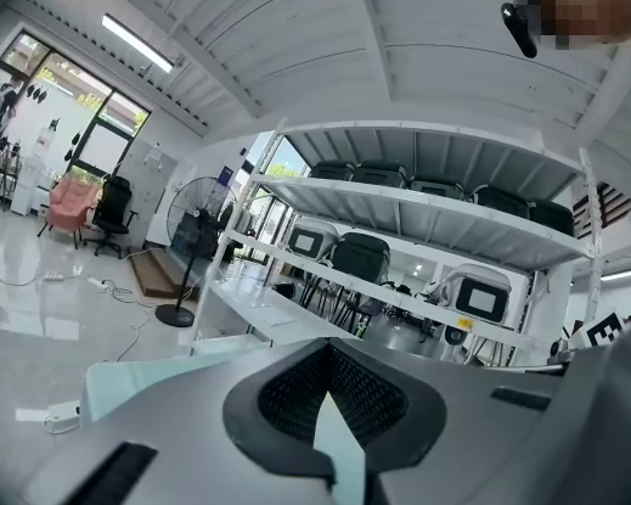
[request] Say the depth of the surface at (354, 123).
A: 2002 millimetres B: 433 millimetres C: 4305 millimetres D: 931 millimetres
[reply] D
[request] Which one is deeper in the image, the surface at (159, 279) or the surface at (321, 139)?
A: the surface at (321, 139) B: the surface at (159, 279)
[reply] B
[request] What is the distance between the camera and the surface at (229, 299)?
A: 657 millimetres B: 1047 millimetres
[reply] B
